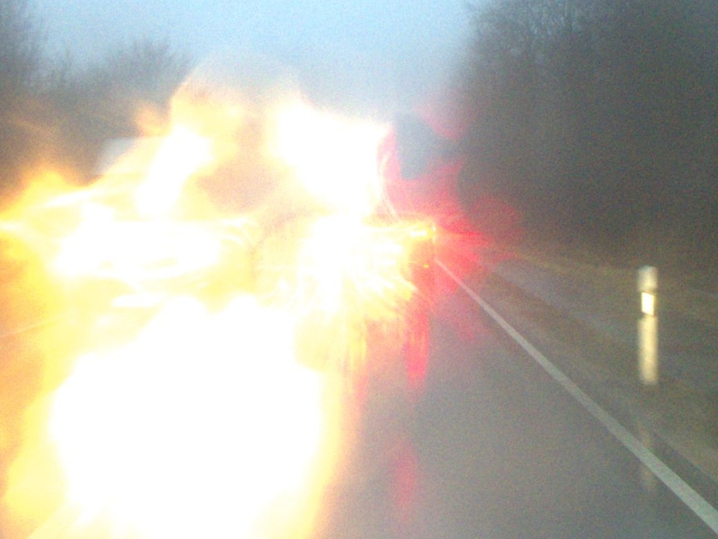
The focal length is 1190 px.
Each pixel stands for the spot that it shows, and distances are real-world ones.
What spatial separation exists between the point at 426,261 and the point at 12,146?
20.7 meters

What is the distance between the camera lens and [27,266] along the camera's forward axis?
32.6 m

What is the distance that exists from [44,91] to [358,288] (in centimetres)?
1747

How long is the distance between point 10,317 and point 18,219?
1448 centimetres

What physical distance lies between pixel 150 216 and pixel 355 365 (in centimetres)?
549

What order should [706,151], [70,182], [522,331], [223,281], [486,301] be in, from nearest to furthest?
[522,331], [223,281], [486,301], [70,182], [706,151]

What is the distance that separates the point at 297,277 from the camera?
2134cm

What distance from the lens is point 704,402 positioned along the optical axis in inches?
407

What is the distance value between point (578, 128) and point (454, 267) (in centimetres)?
4139

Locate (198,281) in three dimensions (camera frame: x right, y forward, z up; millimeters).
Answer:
(-2280, 17067, -158)

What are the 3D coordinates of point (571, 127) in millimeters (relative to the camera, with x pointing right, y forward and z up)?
(11032, 61103, 6998)

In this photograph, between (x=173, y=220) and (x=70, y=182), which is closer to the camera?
(x=173, y=220)

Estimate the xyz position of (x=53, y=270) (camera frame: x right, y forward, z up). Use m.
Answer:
(-9.01, 35.77, -0.02)

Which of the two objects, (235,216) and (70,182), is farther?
(70,182)

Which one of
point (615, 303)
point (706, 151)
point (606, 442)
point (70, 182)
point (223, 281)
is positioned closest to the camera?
point (606, 442)

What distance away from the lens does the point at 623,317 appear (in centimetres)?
1114

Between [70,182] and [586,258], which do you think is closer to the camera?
[586,258]

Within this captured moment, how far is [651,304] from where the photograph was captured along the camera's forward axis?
1112 centimetres

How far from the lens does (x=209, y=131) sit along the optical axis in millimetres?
18756

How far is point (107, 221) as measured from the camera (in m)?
17.3

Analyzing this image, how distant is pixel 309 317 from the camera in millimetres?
21398

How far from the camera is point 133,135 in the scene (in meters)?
18.8

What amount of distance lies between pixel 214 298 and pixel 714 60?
25290 mm
